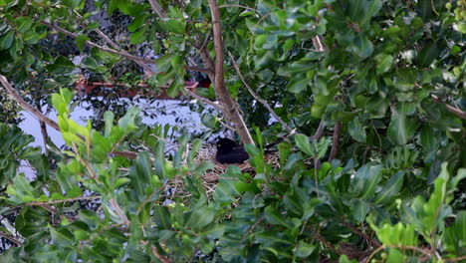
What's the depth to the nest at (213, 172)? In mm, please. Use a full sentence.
Relative to the camera, the nest at (213, 172) sits at a depth of 4813 millimetres.
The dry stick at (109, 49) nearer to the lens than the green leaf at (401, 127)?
No
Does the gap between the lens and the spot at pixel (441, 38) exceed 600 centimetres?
No
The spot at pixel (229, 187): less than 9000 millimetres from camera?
Yes
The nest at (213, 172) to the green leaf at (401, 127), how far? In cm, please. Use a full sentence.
The real-world distance between the nest at (213, 172) and the green leaf at (401, 127) is approximately 154.9 centimetres.
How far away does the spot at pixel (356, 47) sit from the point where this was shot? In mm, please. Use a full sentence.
In camera coordinates, the spot at pixel (356, 47) has a depth of 3272 millimetres.
